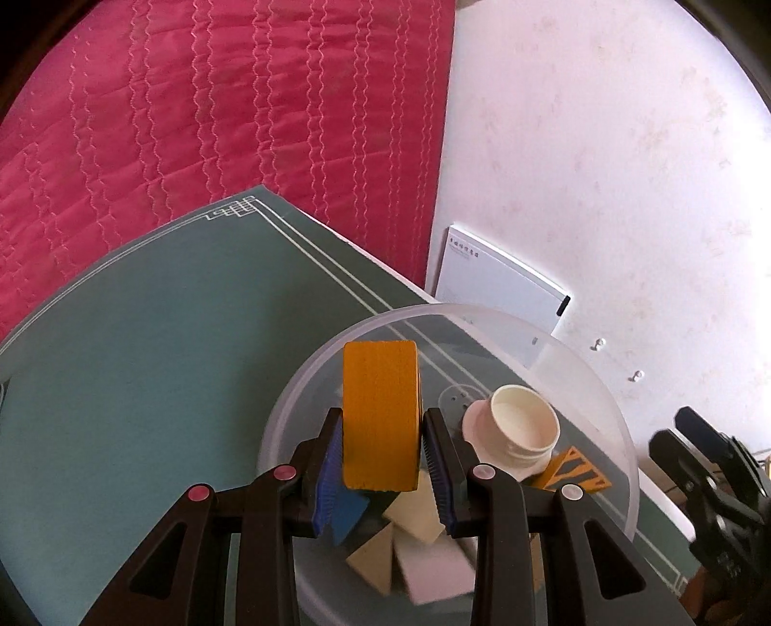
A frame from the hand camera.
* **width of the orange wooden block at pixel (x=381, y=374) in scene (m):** 0.029
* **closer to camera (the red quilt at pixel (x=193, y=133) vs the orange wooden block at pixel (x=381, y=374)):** orange wooden block
